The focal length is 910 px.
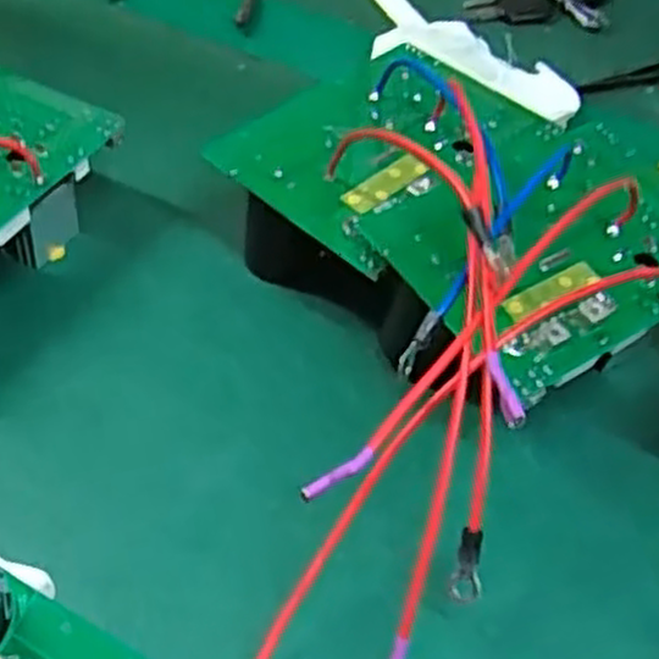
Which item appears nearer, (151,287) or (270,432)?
(270,432)

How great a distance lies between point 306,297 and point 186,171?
0.369 feet

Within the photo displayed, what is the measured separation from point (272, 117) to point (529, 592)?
0.860 feet

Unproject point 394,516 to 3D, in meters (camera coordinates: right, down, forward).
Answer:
(0.027, 0.078, 0.376)

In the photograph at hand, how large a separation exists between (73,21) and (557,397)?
0.414m

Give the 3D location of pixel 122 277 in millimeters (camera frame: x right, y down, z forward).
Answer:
(-107, -27, 465)

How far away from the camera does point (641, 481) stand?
40.8 cm

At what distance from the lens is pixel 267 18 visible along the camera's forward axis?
0.640 m

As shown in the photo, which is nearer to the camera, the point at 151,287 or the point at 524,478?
the point at 524,478

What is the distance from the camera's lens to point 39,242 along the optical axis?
46.1 cm

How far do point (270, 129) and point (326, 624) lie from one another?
9.66 inches

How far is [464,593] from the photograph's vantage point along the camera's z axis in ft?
1.120

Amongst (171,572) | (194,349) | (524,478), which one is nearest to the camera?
(171,572)

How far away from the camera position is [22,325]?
0.434 metres

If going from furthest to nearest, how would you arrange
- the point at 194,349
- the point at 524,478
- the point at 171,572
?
the point at 194,349 > the point at 524,478 > the point at 171,572

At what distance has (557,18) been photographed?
26.76 inches

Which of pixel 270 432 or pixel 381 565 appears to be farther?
pixel 270 432

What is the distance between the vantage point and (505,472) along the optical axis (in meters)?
0.390

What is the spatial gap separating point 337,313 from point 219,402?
80 mm

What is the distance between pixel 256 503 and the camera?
0.387 metres

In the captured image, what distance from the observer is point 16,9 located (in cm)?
61.6

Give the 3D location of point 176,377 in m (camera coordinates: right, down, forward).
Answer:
(-0.072, 0.023, 0.425)

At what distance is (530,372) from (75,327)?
0.709 ft
